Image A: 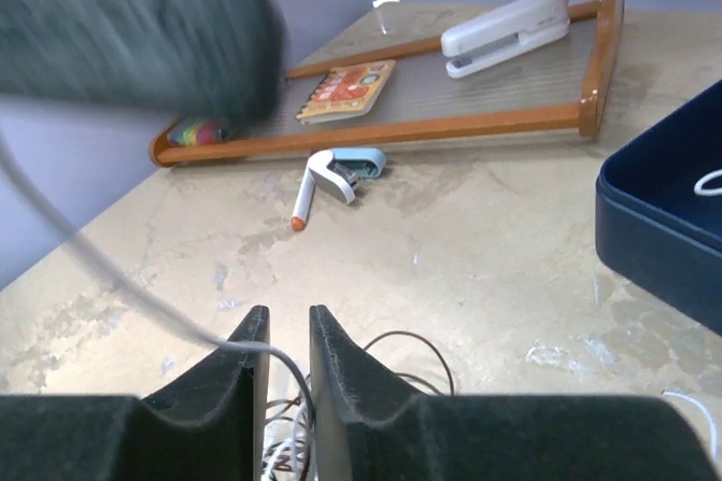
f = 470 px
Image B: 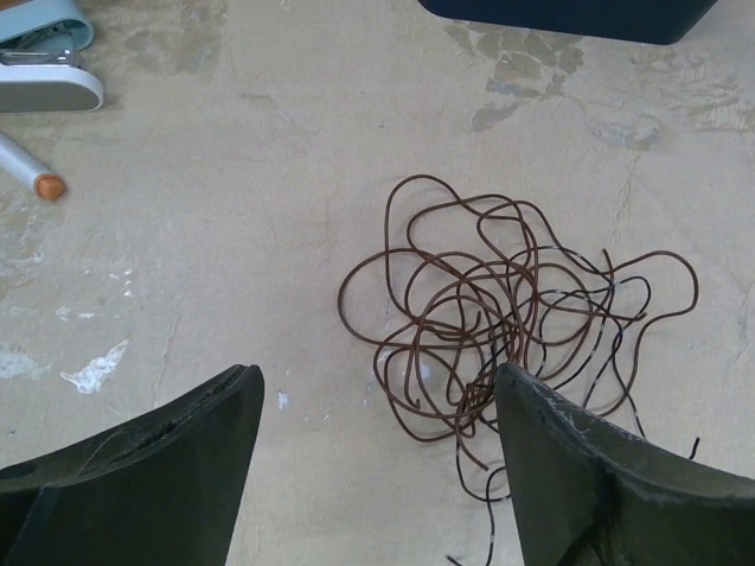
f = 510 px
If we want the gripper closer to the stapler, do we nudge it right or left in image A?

right

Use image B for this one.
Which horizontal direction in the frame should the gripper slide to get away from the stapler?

right

